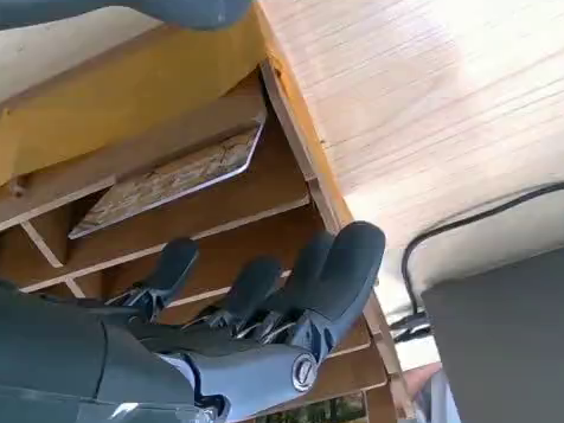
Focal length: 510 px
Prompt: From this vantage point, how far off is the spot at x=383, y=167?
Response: 29.9 centimeters

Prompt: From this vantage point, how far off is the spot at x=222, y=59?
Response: 18.0 centimeters

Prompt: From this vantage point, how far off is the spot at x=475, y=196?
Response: 33.3 centimeters

